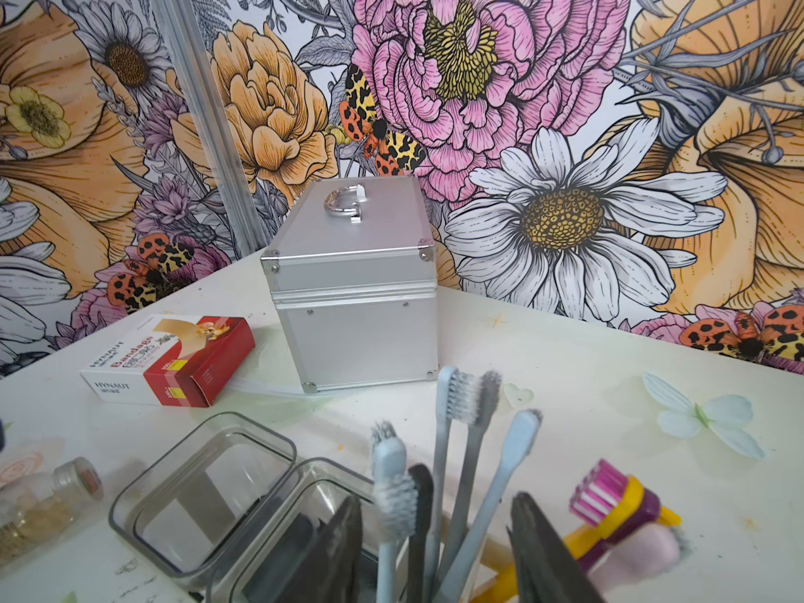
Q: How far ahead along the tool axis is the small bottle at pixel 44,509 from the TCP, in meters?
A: 0.106 m
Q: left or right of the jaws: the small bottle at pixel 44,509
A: Left
